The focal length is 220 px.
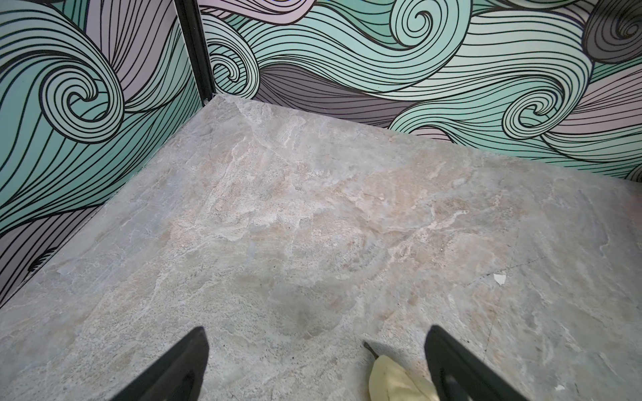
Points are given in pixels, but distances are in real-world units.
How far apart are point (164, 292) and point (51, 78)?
28.4 centimetres

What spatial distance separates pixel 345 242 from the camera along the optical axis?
1.044 ft

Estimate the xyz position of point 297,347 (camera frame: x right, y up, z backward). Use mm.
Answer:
(-19, -137, -234)

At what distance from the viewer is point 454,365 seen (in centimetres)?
7.4

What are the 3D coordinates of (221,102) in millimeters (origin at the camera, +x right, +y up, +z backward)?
(-215, 220, -508)

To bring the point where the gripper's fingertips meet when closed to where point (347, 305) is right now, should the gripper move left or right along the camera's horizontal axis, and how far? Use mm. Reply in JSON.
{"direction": "right", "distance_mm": 38}

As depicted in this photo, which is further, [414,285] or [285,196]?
[285,196]

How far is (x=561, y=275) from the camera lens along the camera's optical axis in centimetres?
32.3

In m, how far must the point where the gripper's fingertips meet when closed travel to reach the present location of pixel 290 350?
0.166

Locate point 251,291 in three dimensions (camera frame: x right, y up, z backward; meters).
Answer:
(-0.076, -0.093, -0.264)

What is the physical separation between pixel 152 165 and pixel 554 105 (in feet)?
2.505

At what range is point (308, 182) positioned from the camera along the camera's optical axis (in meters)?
0.384

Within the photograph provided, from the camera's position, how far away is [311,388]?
21.5cm

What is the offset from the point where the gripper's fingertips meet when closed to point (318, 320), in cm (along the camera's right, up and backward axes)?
(0.3, -6.9, -15.8)

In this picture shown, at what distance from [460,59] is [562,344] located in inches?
17.66

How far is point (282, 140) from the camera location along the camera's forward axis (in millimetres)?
449

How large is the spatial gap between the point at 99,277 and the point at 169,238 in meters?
0.076

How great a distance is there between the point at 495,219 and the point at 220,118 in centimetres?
54.4

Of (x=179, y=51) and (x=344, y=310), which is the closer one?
(x=344, y=310)

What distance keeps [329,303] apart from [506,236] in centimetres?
30.7

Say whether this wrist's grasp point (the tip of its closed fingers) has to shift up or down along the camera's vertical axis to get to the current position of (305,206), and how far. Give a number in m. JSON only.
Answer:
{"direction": "up", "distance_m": 0.050}

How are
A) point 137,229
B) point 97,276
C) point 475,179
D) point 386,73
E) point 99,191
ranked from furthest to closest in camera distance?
point 386,73
point 475,179
point 99,191
point 137,229
point 97,276

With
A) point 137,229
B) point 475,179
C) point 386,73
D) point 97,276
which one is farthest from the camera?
point 386,73

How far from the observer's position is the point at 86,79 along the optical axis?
12.26 inches

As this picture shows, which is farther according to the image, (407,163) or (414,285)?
(407,163)

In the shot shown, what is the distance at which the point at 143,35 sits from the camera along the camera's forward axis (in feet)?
1.245

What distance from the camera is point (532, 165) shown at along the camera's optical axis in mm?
490
